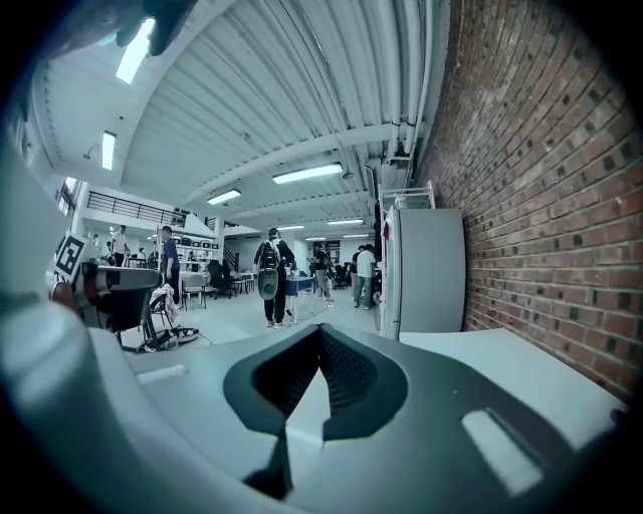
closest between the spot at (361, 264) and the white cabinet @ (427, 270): white cabinet @ (427, 270)
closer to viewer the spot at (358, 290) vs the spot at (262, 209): spot at (358, 290)
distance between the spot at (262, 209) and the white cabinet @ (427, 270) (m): 4.6
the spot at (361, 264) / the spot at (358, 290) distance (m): 0.6
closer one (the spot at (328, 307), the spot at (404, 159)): spot at (404, 159)
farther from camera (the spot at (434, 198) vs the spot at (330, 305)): spot at (330, 305)
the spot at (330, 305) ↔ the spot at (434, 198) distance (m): 3.1
